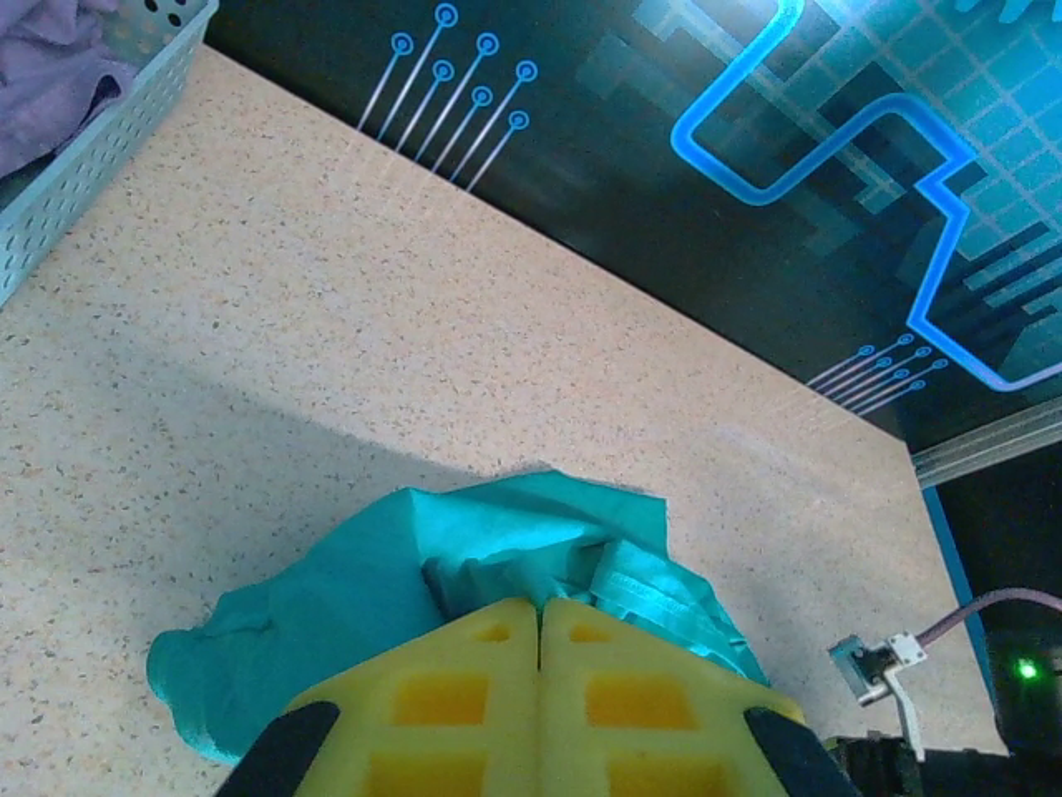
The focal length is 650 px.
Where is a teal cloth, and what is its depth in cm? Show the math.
Position in the image: (510, 527)
Opposite edges: (152, 649), (687, 571)
Span in the image = √((687 − 152)² + (649 − 571)²) = 541 px
True span ≈ 31.4 cm
Distance from the camera = focal length × true span / span in the image = 650 × 31.4 / 541 = 37.7 cm
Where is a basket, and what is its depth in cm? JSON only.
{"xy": [156, 34], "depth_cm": 40.3}
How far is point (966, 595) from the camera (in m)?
0.829
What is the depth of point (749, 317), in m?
0.732
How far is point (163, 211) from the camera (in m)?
0.412
